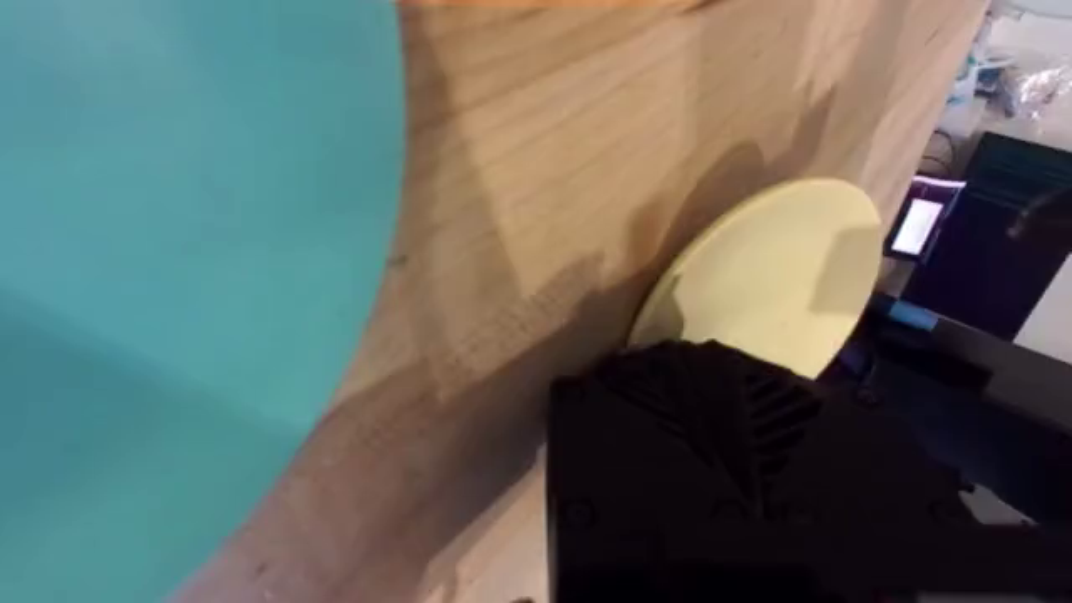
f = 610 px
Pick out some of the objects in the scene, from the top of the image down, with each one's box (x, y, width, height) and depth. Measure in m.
1. teal round plate: [0, 0, 404, 603], 0.062 m
2. clear plastic bag: [998, 50, 74, 72], 1.811 m

